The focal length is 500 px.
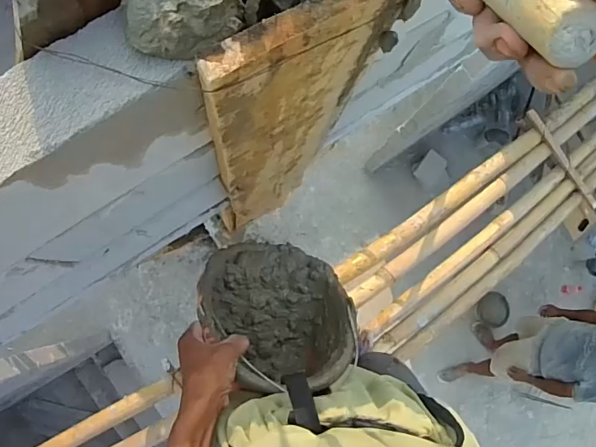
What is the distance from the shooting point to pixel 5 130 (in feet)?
0.981

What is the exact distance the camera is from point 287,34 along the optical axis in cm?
31.1

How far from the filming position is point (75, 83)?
30.9 cm

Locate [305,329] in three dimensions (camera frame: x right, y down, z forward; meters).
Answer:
(0.009, 0.171, 0.792)

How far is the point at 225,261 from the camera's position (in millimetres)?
723

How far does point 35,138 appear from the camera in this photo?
0.302 m

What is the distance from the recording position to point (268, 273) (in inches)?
30.06

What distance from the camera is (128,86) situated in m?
0.315

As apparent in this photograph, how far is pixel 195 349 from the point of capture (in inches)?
22.67

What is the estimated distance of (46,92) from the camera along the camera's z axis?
0.306 metres
